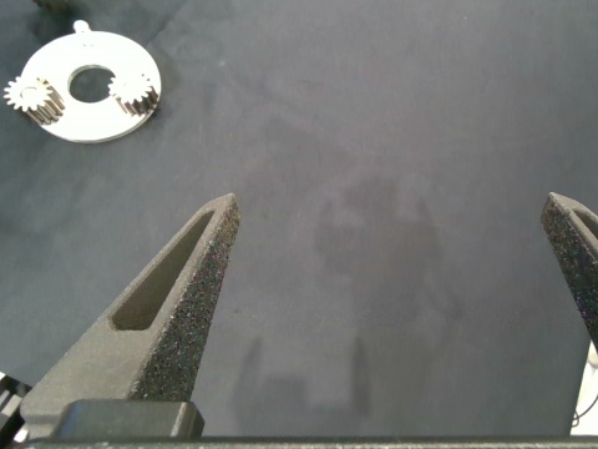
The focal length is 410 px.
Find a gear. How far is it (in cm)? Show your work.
Pixel: (33, 97)
Opposite edges: (25, 114), (46, 81)
Size in pixels = sqrt((46 - 25)**2 + (114 - 81)**2) = 39 px
True size ~ 4.0 cm
Distance from the camera = focal length * true size / size in pixels = 410 * 4.0 / 39 = 42.1 cm
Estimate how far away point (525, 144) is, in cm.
52.7
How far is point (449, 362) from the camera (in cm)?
42.6
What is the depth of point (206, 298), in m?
0.099
